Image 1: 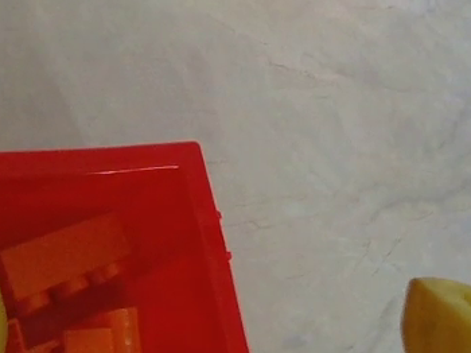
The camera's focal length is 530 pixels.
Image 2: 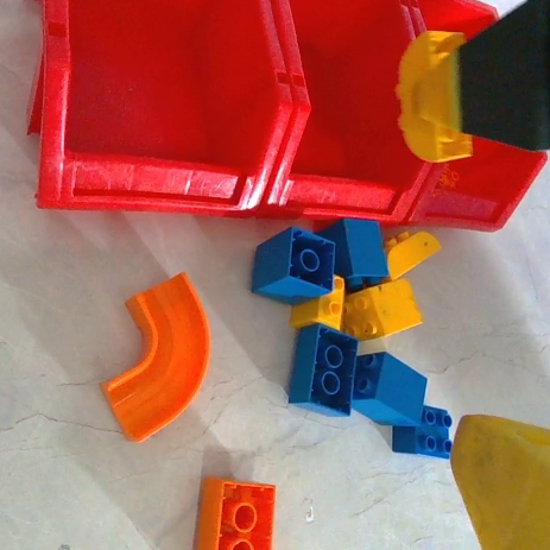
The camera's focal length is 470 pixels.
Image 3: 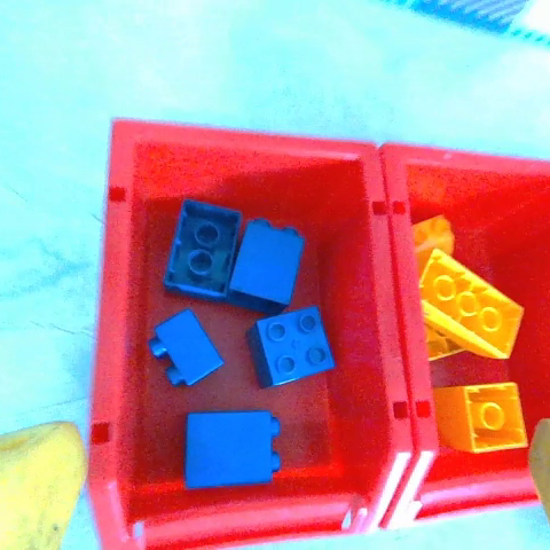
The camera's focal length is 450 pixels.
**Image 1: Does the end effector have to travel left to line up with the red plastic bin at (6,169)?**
Yes

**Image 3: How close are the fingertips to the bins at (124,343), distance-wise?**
9.8 cm away.

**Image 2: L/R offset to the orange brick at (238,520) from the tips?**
For the orange brick at (238,520): 1.1 cm to the right.

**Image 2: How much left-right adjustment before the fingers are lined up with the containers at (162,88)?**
For the containers at (162,88): 3.4 cm to the left.

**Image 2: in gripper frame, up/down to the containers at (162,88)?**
Nudge it 4.4 cm up.

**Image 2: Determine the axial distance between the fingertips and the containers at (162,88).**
25.1 cm along the approach axis.

